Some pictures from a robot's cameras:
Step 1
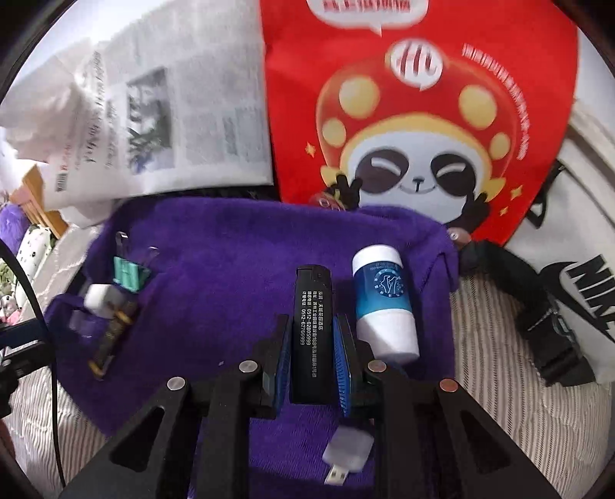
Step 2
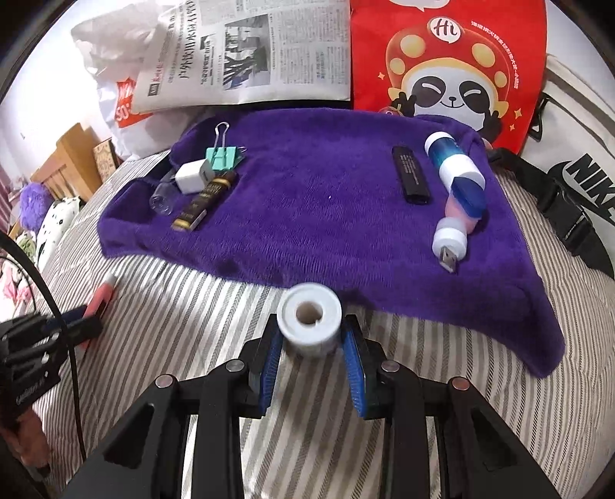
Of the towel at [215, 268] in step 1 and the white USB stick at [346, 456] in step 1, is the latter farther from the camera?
no
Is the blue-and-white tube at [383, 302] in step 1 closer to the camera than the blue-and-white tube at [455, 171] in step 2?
yes
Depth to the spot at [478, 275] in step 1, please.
about 0.183 metres
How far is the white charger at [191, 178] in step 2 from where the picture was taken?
about 0.189 metres
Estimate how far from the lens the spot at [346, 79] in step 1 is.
about 0.117 metres
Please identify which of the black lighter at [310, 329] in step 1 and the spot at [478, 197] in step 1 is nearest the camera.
the black lighter at [310, 329] in step 1
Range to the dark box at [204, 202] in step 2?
about 0.182 metres
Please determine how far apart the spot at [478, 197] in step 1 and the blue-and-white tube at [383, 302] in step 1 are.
about 0.118 metres
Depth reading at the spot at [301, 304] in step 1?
about 0.125 metres
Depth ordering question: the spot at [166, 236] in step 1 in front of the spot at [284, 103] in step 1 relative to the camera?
no
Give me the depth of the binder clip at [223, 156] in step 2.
about 0.216 metres
